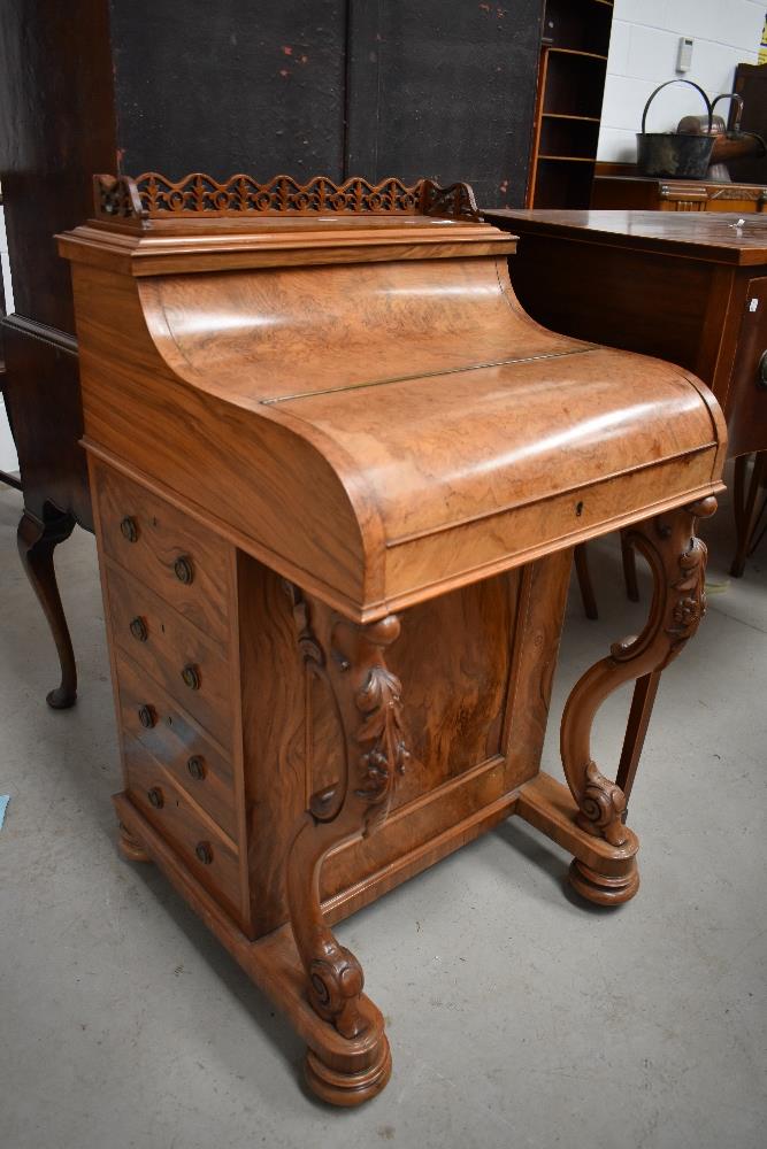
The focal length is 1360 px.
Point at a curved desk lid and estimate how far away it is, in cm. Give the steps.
Pixel: (380, 406)
Opposite edges: (81, 337), (715, 484)
Span in pixels = √((715 − 81)² + (484 − 337)²) = 651 px
Real span ≈ 66.9 cm
Distance = focal length × real span ÷ span in pixels = 1360 × 66.9 ÷ 651 = 139.8 cm
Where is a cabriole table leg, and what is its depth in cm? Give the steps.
Pixel: (332, 825)
Opposite edges: (337, 1101), (346, 623)
Span in pixels = √((346 − 337)² + (1101 − 623)²) = 478 px
Real span ≈ 48.8 cm
Distance = focal length × real span ÷ span in pixels = 1360 × 48.8 ÷ 478 = 138.8 cm
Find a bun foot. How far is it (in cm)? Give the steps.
Pixel: (349, 1081)
Opposite edges: (307, 1084), (390, 1072)
Span in pixels = √((390 − 307)² + (1084 − 1072)²) = 84 px
Real span ≈ 9.4 cm
Distance = focal length × real span ÷ span in pixels = 1360 × 9.4 ÷ 84 = 152.2 cm
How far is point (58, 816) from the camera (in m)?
1.994
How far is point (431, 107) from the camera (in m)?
2.021
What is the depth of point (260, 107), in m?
1.761
